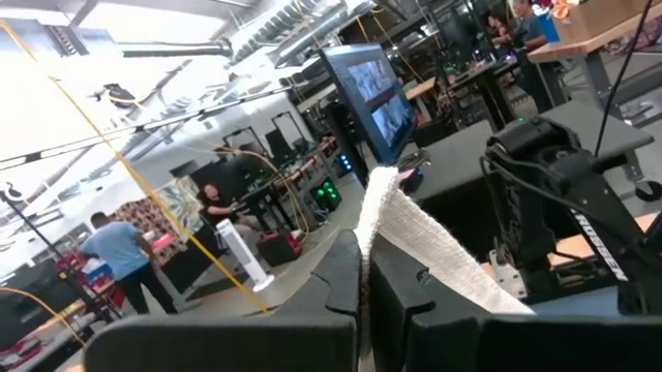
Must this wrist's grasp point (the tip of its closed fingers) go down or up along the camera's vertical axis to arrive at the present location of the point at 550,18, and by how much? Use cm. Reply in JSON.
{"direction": "up", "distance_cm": 104.2}

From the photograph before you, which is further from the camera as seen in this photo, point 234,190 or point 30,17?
point 234,190

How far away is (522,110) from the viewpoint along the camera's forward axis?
3759 mm

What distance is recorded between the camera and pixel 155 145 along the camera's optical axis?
4.840m

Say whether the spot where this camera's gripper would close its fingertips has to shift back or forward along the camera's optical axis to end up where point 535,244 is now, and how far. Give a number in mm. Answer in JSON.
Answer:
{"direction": "forward", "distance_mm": 470}

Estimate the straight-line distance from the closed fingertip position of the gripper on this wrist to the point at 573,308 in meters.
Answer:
0.683

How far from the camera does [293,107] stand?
5701 mm

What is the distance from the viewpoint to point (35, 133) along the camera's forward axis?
3.686m

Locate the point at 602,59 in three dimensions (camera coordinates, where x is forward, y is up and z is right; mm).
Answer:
(1723, 683, 1399)

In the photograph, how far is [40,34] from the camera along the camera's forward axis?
292.2 centimetres

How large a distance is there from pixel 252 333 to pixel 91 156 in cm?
535.3

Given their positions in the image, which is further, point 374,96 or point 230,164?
point 230,164

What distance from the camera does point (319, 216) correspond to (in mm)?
5411

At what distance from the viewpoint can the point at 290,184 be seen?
5.307 metres

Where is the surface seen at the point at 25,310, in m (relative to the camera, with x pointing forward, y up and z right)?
(2.920, -1.057, -2.713)

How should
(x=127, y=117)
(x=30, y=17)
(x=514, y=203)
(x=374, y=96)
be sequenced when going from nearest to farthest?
(x=514, y=203) → (x=374, y=96) → (x=30, y=17) → (x=127, y=117)

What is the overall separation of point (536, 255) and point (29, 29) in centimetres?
402.9

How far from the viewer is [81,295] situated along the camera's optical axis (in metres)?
3.173

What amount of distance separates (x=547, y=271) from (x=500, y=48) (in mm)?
3719

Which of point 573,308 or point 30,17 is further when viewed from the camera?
point 30,17

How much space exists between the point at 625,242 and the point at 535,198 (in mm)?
156

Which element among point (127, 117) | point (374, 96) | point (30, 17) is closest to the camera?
point (374, 96)

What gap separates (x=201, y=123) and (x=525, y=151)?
5373 millimetres

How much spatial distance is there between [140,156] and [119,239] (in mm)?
1359

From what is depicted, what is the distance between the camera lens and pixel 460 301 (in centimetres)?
6.0

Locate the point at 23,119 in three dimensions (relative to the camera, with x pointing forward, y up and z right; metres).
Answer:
(3.545, 0.762, -3.319)

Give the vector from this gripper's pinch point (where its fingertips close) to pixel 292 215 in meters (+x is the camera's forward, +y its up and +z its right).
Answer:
(5.209, -0.376, -0.665)
